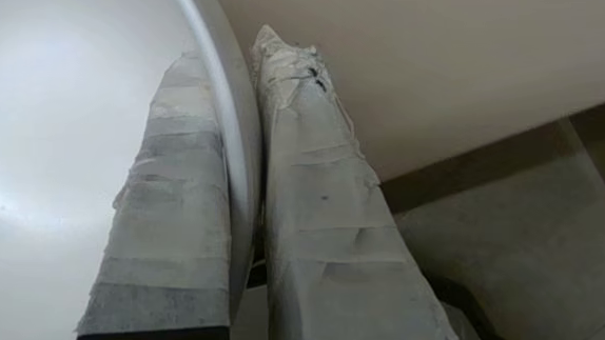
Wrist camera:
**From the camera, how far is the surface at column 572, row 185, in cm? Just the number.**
113.7

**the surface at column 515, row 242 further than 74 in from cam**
no

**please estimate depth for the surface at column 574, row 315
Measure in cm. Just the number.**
125.0

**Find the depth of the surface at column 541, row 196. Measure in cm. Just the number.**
114.6

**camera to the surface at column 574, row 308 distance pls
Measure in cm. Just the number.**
124.4

